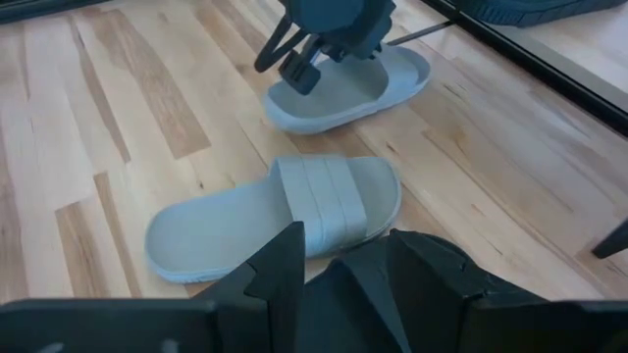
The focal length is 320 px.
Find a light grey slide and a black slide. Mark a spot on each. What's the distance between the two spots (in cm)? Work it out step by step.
Light grey slide: at (335, 191), depth ≈ 29.8 cm
Black slide: at (508, 15), depth ≈ 28.0 cm
Difference in the image plane ≈ 22.0 cm
Depth difference = 29.8 - 28.0 = 1.8 cm
Distance = √(difference in the image plane² + depth difference²) = √(22.0² + 1.8²) = 22.1 cm
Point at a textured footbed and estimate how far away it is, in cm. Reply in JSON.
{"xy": [210, 230], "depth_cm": 30.2}
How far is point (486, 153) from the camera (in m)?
0.408
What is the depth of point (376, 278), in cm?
24.9
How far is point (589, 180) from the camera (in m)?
0.391
